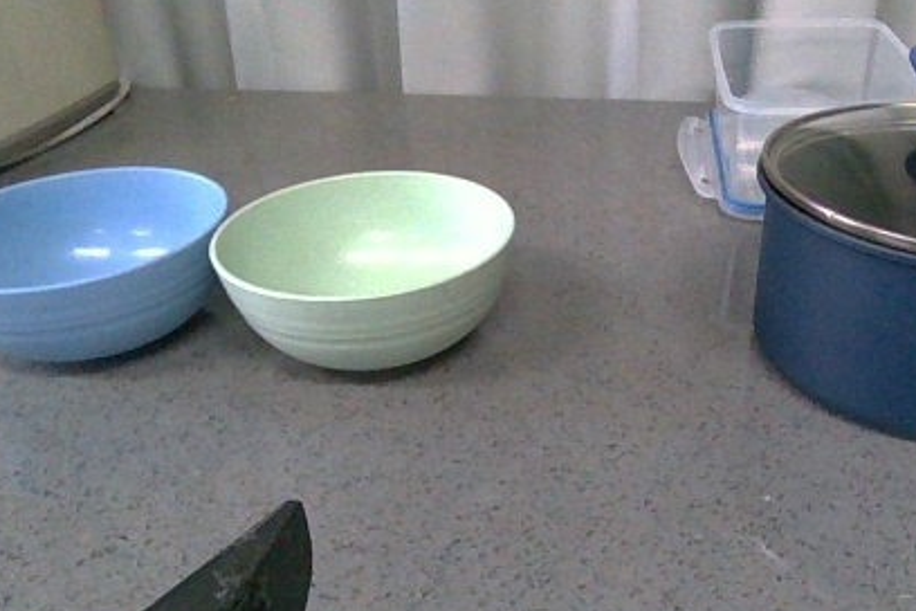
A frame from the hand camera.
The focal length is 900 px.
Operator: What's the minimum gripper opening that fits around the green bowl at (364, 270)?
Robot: About 13 cm, judging by the image.
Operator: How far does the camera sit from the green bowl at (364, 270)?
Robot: It's roughly 46 cm from the lens.
